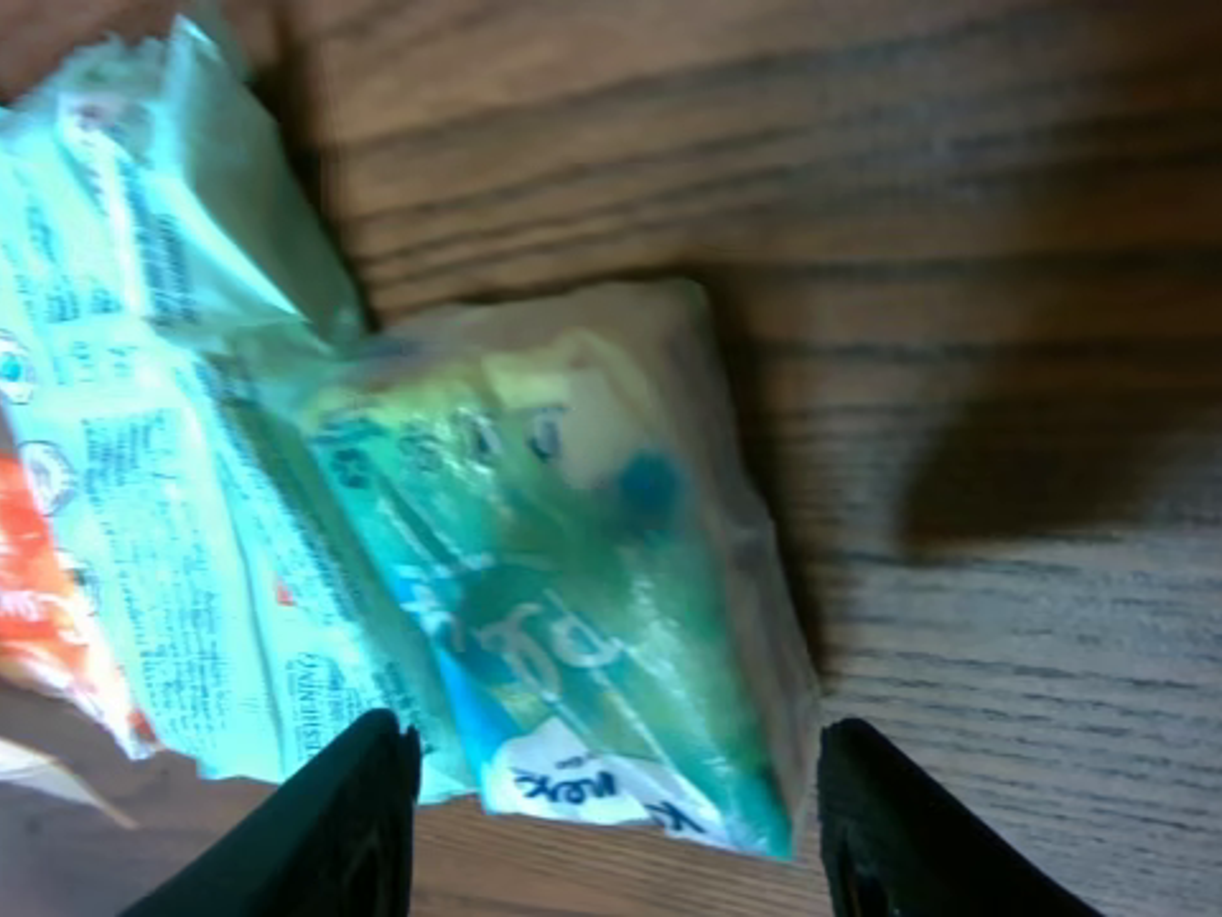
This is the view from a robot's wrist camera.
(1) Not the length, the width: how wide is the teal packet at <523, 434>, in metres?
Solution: Around 0.045m
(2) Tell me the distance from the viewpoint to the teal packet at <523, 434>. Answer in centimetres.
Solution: Around 8.9cm
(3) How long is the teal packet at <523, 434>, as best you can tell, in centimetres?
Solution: Around 7.0cm
